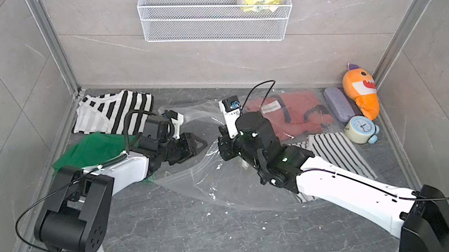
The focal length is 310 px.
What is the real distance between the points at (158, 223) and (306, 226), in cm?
41.9
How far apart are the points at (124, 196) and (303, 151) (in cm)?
57.6
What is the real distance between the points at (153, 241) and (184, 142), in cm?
28.9
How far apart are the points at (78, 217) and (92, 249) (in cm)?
5.4
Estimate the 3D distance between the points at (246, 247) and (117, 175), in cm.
45.0
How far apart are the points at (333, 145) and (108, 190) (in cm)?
80.2
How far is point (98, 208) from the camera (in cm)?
48.6
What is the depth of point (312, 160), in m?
0.58
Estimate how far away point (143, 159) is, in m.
0.68
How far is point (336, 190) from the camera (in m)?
0.52
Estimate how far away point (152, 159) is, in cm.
70.1
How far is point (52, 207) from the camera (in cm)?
49.4
